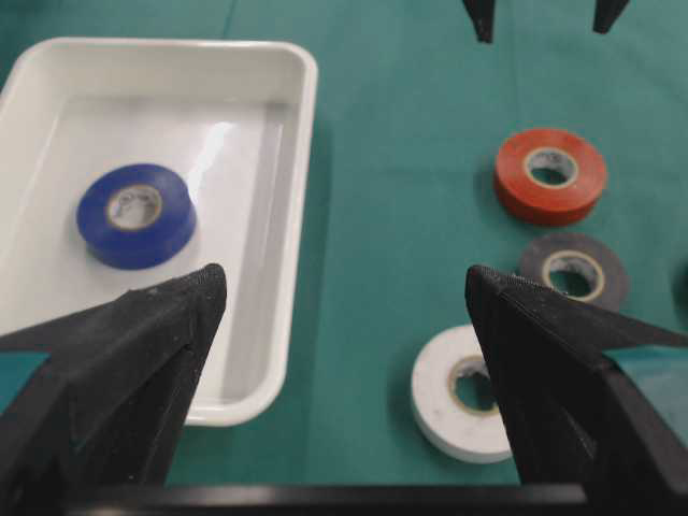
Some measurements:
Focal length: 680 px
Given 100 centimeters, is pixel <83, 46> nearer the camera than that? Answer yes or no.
yes
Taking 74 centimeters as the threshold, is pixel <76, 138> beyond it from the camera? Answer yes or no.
no
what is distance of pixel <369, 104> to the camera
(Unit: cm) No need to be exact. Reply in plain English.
The range from the camera to pixel <369, 104> is 54 centimeters.
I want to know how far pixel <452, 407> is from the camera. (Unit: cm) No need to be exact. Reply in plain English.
The distance between the lens and pixel <452, 407> is 38 centimeters.
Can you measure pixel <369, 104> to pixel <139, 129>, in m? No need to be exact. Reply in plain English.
The distance separating pixel <369, 104> and pixel <139, 129> is roughly 0.18 meters.
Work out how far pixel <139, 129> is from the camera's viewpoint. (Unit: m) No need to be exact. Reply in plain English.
From the lens, pixel <139, 129> is about 0.53 meters away.
